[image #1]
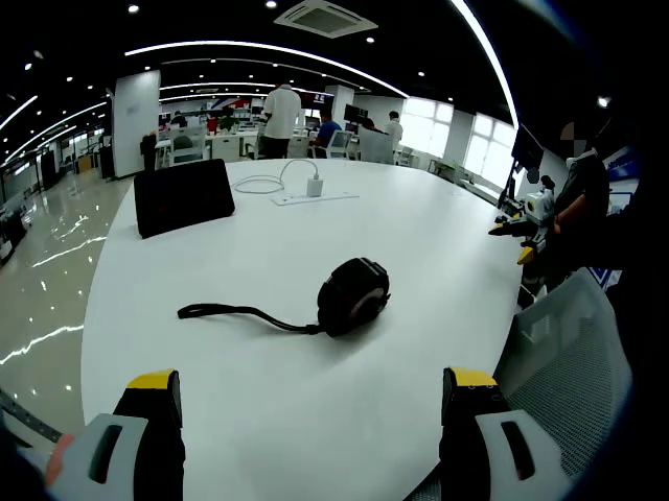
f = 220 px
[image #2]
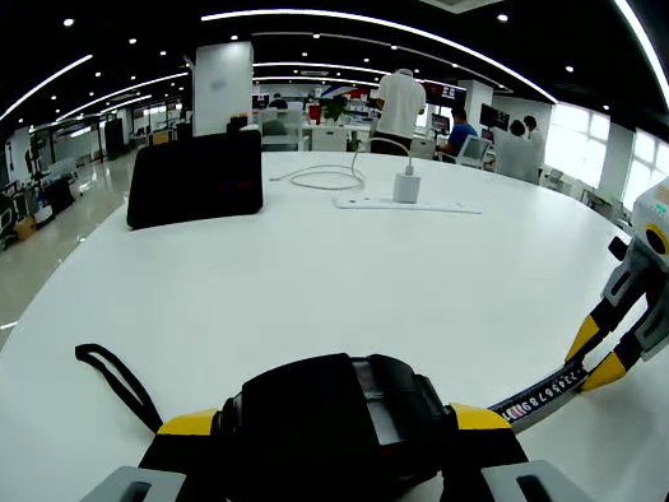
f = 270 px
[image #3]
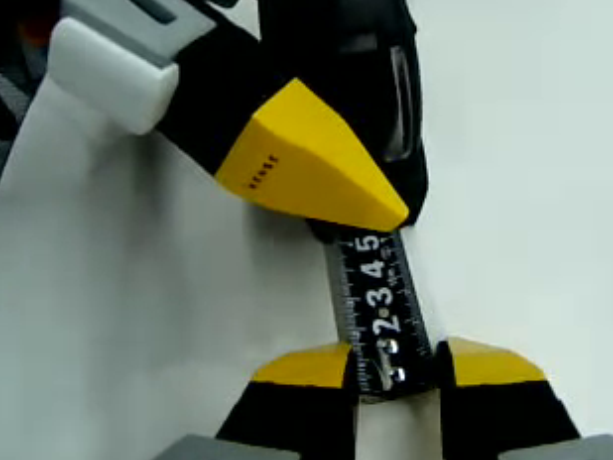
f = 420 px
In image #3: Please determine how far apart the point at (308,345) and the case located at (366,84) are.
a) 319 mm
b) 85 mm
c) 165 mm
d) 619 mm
b

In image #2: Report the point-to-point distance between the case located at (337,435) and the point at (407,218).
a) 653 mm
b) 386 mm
b

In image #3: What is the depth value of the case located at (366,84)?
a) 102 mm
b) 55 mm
a

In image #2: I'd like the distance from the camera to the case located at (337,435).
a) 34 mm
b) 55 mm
b

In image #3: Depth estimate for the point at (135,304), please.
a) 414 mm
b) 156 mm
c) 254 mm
b

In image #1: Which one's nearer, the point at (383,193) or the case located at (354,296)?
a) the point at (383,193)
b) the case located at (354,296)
b

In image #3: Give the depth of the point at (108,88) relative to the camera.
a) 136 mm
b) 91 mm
b

